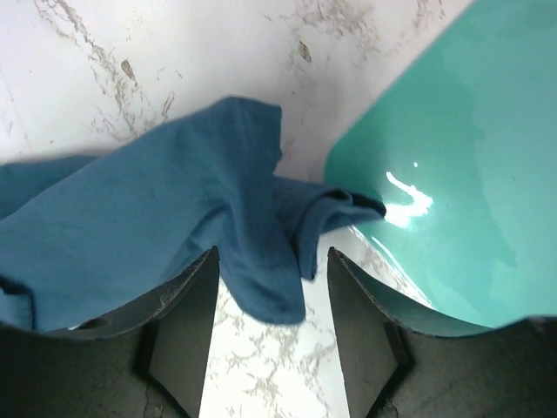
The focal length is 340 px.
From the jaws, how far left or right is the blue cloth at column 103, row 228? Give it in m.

left: 0.113

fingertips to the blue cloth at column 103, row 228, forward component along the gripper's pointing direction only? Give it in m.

0.056

